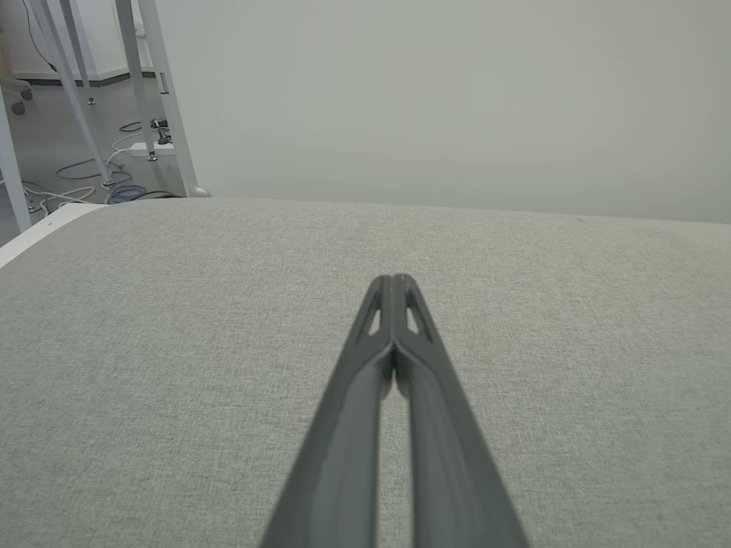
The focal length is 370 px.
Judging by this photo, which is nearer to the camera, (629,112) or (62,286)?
(62,286)

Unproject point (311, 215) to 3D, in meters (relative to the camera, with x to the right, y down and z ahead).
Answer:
(-0.064, -0.071, 0.441)

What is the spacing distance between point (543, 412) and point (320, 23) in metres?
0.600

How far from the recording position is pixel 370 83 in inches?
23.47

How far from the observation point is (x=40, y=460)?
8.14 inches

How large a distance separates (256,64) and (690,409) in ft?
2.274

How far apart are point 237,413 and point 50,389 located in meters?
0.127

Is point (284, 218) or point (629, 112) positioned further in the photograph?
point (629, 112)

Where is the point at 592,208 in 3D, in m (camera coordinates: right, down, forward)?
(0.437, -0.126, 0.687)

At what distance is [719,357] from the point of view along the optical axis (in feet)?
0.870

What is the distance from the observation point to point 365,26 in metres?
0.546

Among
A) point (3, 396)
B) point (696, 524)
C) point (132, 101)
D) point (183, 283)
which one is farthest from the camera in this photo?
point (132, 101)

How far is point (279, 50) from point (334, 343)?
20.77 inches

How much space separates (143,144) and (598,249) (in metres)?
1.862

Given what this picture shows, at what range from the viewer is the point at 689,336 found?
0.281 metres

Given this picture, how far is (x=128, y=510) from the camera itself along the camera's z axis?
0.190 metres

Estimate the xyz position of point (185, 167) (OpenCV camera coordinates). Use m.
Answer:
(-0.355, -0.213, 0.737)

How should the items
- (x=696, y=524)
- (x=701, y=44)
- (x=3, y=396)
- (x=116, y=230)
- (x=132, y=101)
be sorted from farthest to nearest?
(x=132, y=101), (x=701, y=44), (x=116, y=230), (x=3, y=396), (x=696, y=524)

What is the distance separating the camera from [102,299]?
0.311 metres

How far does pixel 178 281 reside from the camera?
1.077 ft

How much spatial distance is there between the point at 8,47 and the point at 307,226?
3378 mm

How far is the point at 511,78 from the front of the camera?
0.566m

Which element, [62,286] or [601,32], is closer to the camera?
[62,286]
